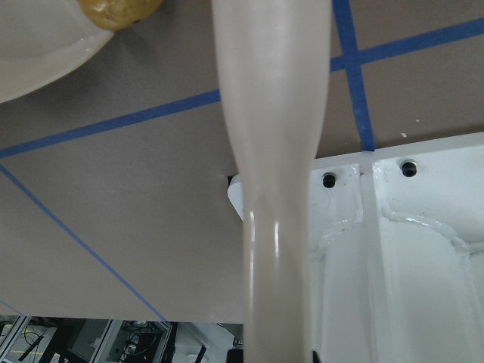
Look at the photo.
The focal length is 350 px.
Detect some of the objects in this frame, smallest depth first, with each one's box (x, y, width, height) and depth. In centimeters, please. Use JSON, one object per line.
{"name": "white bowl", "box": [0, 0, 113, 103], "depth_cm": 27.0}
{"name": "white plastic tray", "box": [309, 133, 175, 230], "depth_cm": 30.3}

